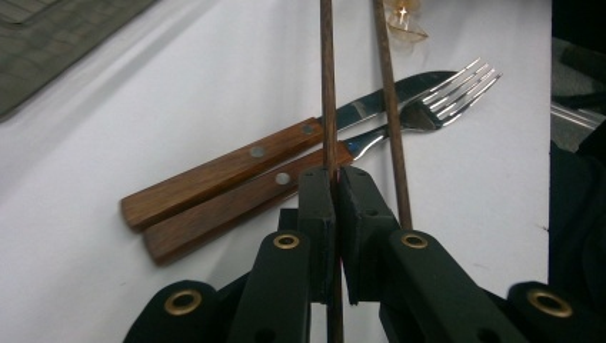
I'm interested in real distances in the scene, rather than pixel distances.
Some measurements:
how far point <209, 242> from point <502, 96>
195 mm

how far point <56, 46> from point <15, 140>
51 mm

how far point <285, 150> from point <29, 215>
113 mm

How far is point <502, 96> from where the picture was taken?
196 mm

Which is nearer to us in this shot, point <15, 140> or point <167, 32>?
point <15, 140>

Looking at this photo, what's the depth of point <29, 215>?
131 mm

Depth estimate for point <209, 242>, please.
133 mm

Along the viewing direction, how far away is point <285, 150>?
148 mm

